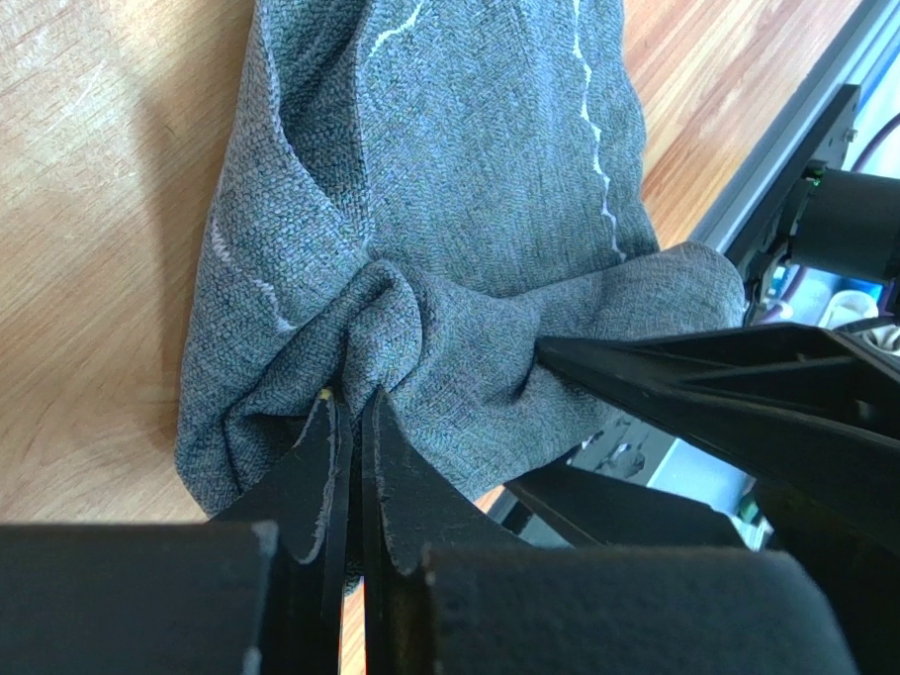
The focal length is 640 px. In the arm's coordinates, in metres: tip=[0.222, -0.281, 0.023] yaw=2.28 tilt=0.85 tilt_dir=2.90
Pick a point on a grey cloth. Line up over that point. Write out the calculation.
Grey cloth: pixel (428, 226)
Going straight down, the gripper lands at: (313, 380)
Offset right in the image ≈ 0.037 m
Offset up in the image ≈ 0.033 m
Image right, in the arm's axes = (cos(yaw), sin(yaw)) = (cos(2.28), sin(2.28)) = (-0.651, 0.759)
Image up, in the arm's axes = (-sin(yaw), cos(yaw)) = (-0.759, -0.651)
Move = offset right × image right + offset up × image up = 0.037 × (-0.651, 0.759) + 0.033 × (-0.759, -0.651) = (-0.049, 0.007) m
Goal = tip + move = (0.222, -0.281) + (-0.049, 0.007) = (0.173, -0.274) m
Distance to move = √((-0.049)² + 0.007²) = 0.049 m
Lined up already (within 0.02 m)? 0.049 ≥ 0.02, so no
